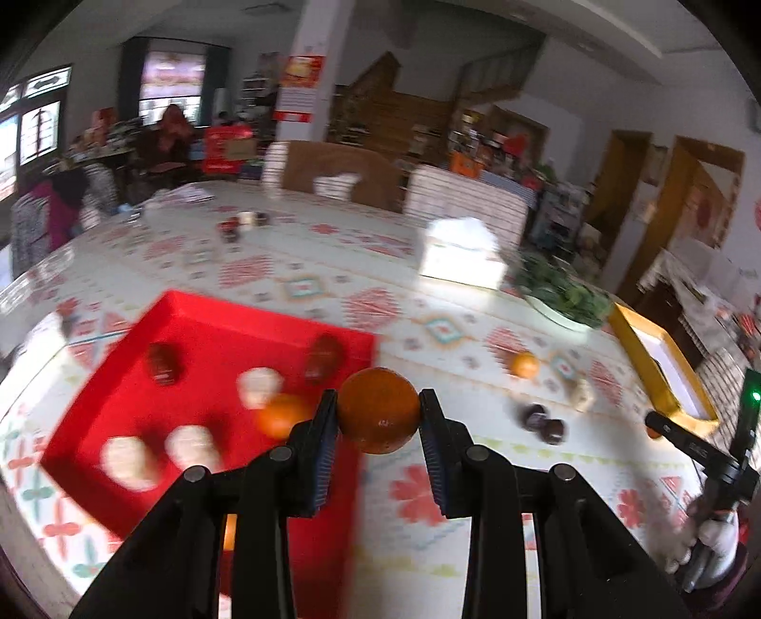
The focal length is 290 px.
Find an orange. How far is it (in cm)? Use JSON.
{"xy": [379, 404], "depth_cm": 10.6}
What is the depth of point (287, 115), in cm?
204.8
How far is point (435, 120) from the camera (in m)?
3.31
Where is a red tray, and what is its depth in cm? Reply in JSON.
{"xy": [220, 338], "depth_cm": 26.6}
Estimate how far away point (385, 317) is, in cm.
35.6
